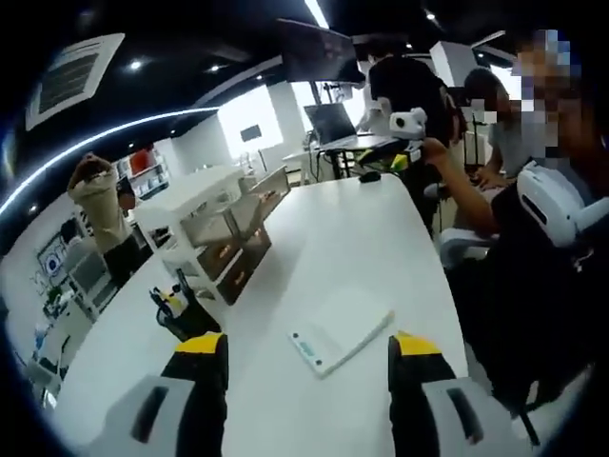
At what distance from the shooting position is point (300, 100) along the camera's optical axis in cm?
391.3

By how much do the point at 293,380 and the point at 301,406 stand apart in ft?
0.133

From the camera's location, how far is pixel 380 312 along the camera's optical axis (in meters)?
0.276

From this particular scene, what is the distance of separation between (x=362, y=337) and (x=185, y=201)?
34.0 cm

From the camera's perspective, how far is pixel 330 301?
324mm

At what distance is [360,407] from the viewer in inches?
6.60

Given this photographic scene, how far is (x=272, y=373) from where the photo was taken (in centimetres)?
23.6

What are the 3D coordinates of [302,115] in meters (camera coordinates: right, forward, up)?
(-0.141, 4.149, 3.028)

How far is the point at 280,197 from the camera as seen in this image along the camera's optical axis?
0.369 meters

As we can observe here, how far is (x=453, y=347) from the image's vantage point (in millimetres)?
184

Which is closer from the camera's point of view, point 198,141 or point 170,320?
point 170,320

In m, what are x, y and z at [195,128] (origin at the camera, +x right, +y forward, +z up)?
(-3.070, 4.209, 3.103)

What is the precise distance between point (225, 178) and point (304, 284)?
0.867 feet

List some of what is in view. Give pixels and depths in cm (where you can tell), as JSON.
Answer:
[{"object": "seated person", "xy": [533, 238]}, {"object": "small display", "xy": [339, 335], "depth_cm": 26.1}, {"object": "white table", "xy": [352, 238], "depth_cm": 46.0}, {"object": "black pen holder", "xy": [179, 312], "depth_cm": 25.1}, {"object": "laptop", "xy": [331, 125], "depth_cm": 89.3}]

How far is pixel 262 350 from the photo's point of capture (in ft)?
0.894

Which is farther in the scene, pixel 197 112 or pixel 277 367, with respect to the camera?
pixel 197 112

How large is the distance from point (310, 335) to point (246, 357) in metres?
0.108

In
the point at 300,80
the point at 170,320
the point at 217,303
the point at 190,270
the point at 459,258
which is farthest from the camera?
the point at 300,80
